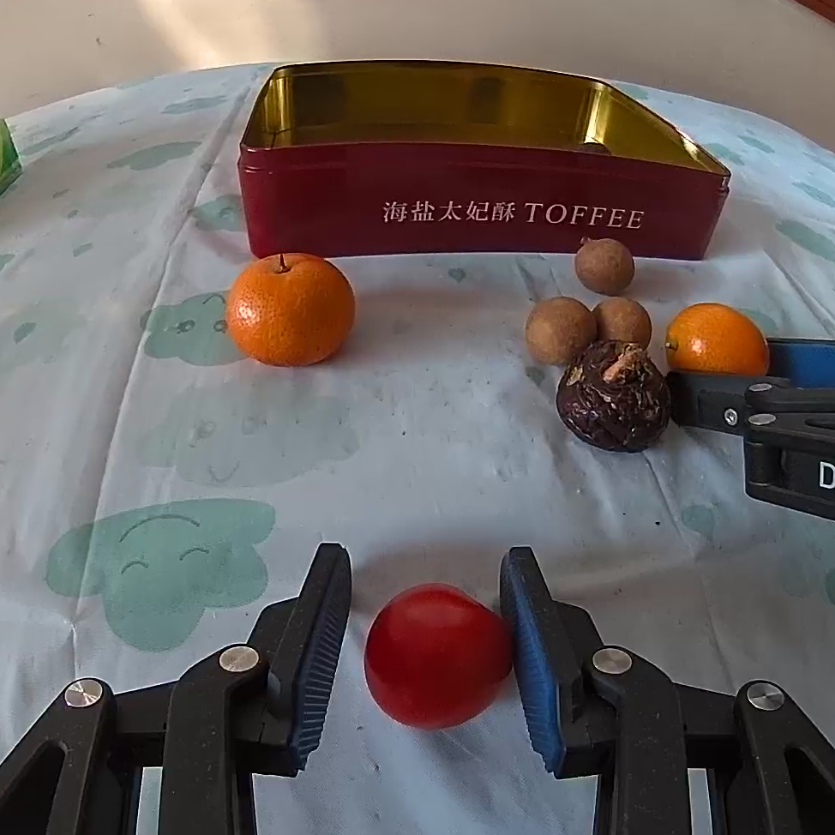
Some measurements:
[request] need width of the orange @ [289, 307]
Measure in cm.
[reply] 4.1
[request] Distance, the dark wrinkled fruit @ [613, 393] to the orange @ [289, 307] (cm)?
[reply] 9.9
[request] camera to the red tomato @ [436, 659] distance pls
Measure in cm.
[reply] 9.4
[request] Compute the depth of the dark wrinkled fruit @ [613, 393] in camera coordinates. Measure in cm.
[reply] 14.7
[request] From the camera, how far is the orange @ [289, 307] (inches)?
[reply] 6.0
